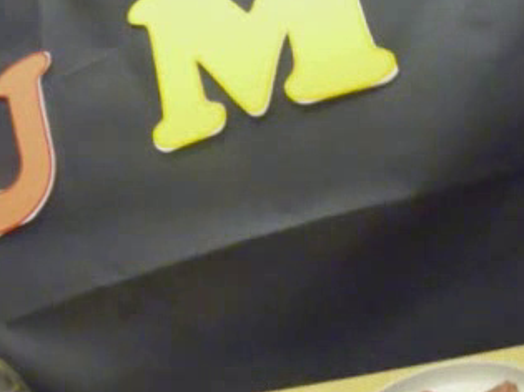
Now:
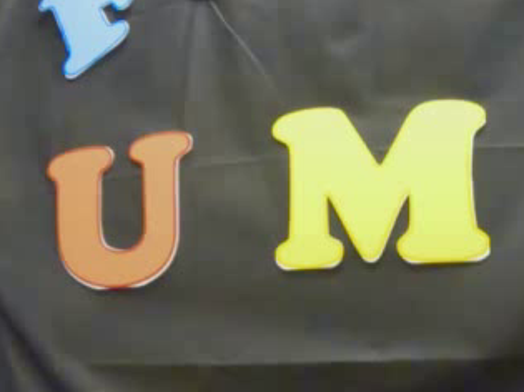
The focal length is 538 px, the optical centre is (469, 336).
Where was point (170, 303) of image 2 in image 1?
[62, 227]
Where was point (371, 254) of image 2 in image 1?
[258, 107]
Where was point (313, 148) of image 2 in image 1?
[173, 20]
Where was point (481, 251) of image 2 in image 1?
[387, 71]
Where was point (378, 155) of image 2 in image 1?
[245, 4]
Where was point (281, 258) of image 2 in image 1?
[161, 140]
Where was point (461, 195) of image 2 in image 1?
[349, 17]
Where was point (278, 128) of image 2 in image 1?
[133, 13]
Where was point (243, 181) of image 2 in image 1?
[108, 77]
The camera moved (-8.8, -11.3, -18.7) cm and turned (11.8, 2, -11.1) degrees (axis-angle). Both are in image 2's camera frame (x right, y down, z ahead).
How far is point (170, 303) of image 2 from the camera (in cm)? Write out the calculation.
Match in image 1: (62, 227)
Lens distortion: too large to triangulate
Depth ~ 84.4 cm
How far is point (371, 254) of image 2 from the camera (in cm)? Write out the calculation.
Match in image 1: (258, 107)
Lens distortion: too large to triangulate
Depth ~ 86.9 cm
